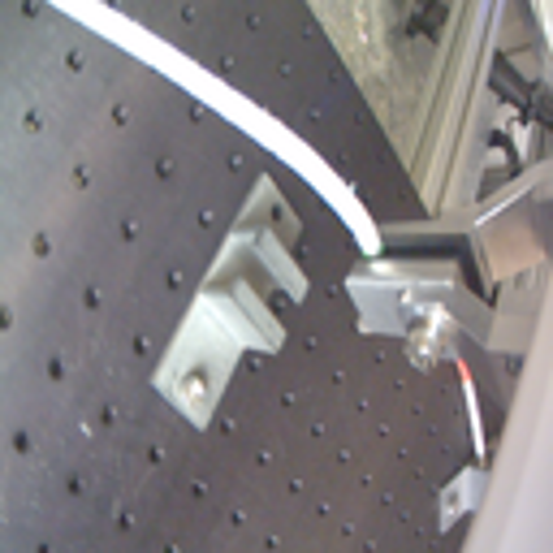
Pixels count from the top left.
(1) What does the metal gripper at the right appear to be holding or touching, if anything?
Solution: A small metal block-like connector
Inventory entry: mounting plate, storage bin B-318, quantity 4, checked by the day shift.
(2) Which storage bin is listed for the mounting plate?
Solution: B-318
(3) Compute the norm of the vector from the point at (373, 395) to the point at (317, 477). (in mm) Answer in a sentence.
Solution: The point at (373, 395) and the point at (317, 477) are 53 millimetres apart.
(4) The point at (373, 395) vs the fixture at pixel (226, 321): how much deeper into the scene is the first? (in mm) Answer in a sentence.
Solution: Subtracting the depth of the fixture at pixel (226, 321) from that of the point at (373, 395) gives 68 millimetres.
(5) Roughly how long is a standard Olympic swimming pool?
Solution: A standard Olympic swimming pool is 50 metres long.
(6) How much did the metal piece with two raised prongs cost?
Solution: The photo can't tell us
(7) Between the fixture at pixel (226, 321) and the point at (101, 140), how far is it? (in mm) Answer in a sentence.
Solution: The straight-line distance between the point at (101, 140) and the fixture at pixel (226, 321) is 77 millimetres.
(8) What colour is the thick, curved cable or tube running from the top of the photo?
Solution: White
